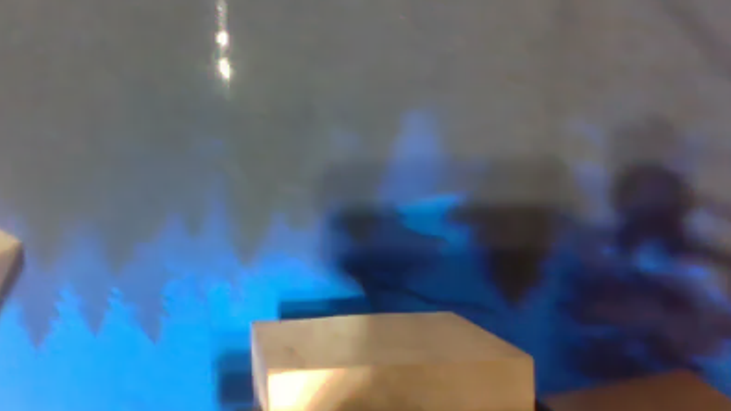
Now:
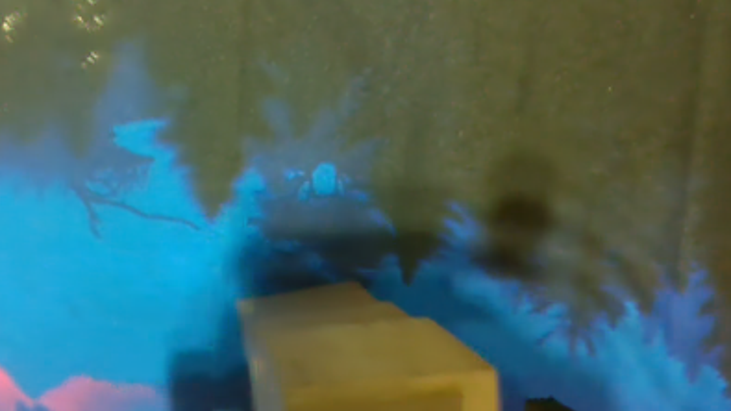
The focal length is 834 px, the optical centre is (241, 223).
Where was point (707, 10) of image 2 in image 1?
out of view
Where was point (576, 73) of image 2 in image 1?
out of view
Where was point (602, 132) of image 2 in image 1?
out of view
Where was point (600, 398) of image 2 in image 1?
out of view
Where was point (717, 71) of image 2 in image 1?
out of view
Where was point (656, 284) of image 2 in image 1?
out of view
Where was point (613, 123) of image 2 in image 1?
out of view
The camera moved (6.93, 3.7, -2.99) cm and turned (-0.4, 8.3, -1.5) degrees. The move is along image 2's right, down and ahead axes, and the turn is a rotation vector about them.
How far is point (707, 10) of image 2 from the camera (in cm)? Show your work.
Same point in image 1: out of view, so can't triangulate
Estimated depth ≈ 40.0 cm
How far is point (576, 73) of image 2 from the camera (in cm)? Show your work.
Same point in image 1: out of view, so can't triangulate
Estimated depth ≈ 39.7 cm
